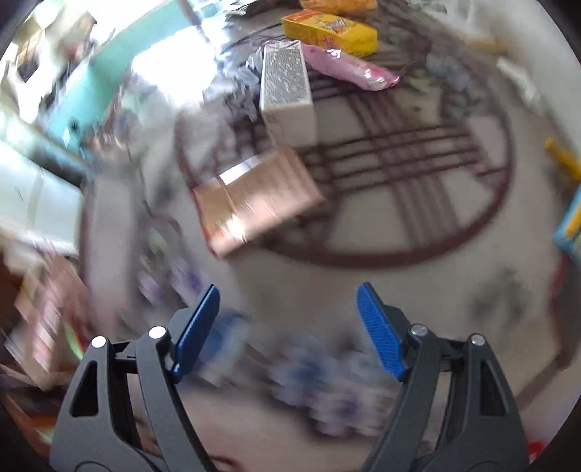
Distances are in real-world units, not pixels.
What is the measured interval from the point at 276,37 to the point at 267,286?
0.358 metres

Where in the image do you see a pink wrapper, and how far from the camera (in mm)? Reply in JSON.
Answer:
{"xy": [348, 69], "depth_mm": 168}

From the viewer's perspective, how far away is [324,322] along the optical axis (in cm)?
15.0

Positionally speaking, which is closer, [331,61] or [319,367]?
[319,367]

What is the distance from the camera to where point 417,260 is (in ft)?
0.484

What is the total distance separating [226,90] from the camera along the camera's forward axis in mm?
170

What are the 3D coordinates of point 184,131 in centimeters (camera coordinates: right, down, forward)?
(-12.5, -11.5, 22.8)

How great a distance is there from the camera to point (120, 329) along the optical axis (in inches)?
7.00

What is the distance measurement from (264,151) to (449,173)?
6.75 inches

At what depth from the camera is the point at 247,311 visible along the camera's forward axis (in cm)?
16.1

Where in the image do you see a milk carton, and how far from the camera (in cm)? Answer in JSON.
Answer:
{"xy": [286, 90], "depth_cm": 14.5}

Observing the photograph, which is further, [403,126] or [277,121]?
[403,126]

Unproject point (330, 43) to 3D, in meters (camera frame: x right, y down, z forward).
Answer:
(0.050, -0.225, 0.201)

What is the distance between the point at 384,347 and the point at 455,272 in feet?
0.372

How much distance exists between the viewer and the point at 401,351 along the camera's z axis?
0.207 feet

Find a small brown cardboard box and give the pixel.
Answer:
(254,196)

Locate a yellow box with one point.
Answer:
(330, 31)

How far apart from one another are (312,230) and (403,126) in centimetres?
13.5

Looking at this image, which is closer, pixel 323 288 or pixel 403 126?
pixel 323 288

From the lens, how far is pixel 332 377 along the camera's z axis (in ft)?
0.447

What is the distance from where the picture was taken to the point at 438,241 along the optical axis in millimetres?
147
